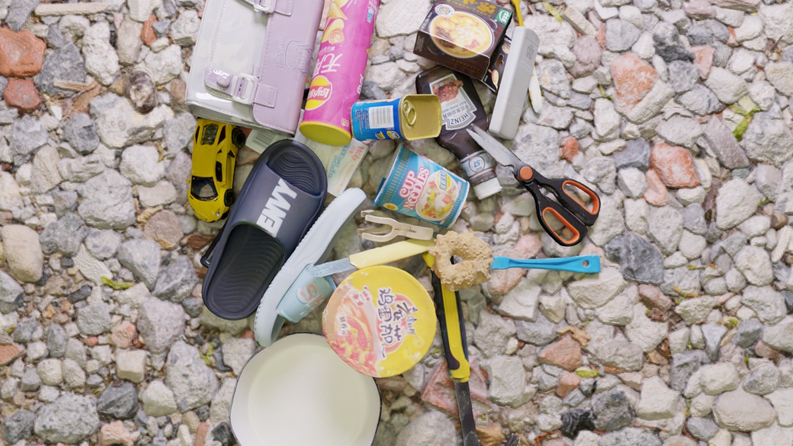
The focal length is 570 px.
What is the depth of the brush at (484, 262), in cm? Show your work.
Edges: (435, 274), (596, 255)
True size across the view ≈ 22.3 cm
Size in pixels = √((596 − 435)² + (274 − 255)²) = 162 px
Distance from the camera = focal length × true size / size in pixels = 570 × 22.3 / 162 = 78.5 cm
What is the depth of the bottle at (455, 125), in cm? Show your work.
Edges: (436, 66), (489, 196)
True size across the view ≈ 19.8 cm
Size in pixels = √((489 − 436)² + (196 − 66)²) = 140 px
Distance from the camera = focal length × true size / size in pixels = 570 × 19.8 / 140 = 80.6 cm
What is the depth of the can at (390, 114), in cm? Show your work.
Edges: (351, 125), (441, 113)
True size across the view ≈ 12.1 cm
Size in pixels = √((441 − 351)² + (125 − 113)²) = 91 px
Distance from the camera = focal length × true size / size in pixels = 570 × 12.1 / 91 = 75.8 cm
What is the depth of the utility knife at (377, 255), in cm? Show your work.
Edges: (310, 274), (433, 242)
True size across the view ≈ 16.8 cm
Size in pixels = √((433 − 310)² + (274 − 242)²) = 127 px
Distance from the camera = focal length × true size / size in pixels = 570 × 16.8 / 127 = 75.4 cm
